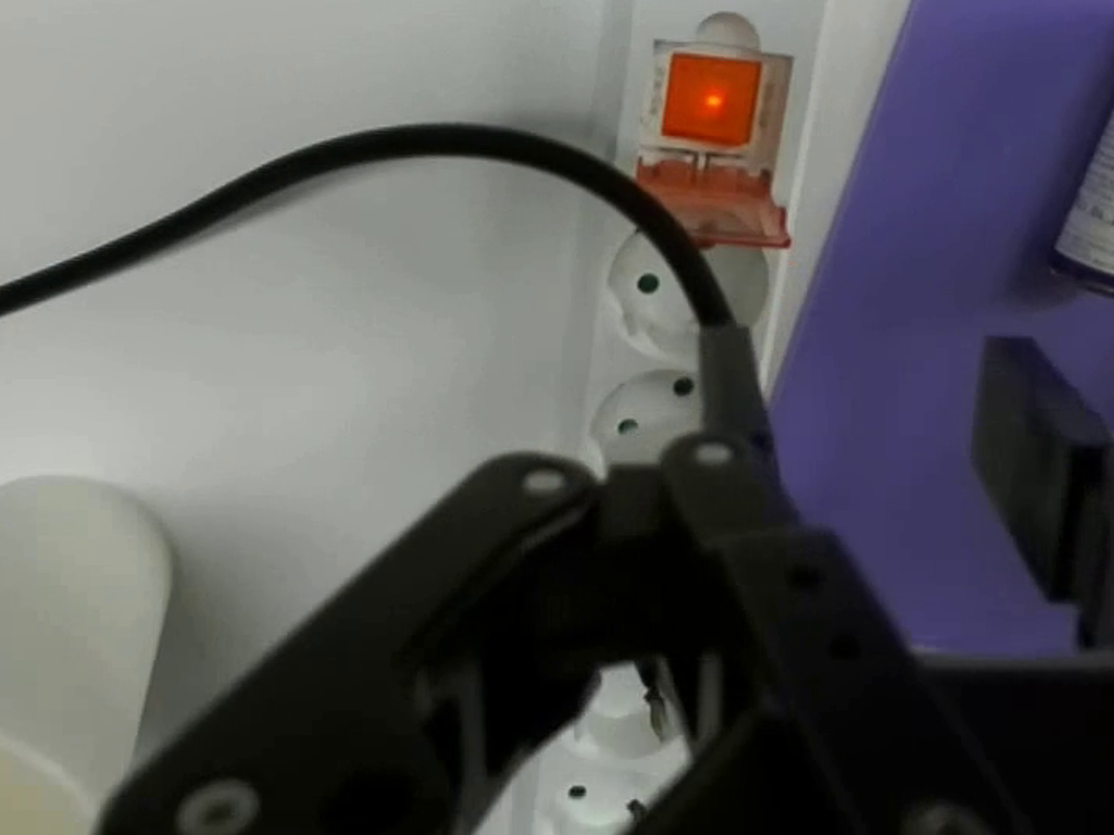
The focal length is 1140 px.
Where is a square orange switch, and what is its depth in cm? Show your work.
Location: (713, 83)
Endpoints: (667, 93), (755, 105)
Size in the image = √((755 - 667)² + (105 - 93)²) = 89 px
Physical size ≈ 2.1 cm
Distance = focal length × physical size / size in the image = 1140 × 2.1 / 89 = 26.9 cm
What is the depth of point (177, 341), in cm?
31.1
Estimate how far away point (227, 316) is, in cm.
31.0
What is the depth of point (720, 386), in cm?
14.7
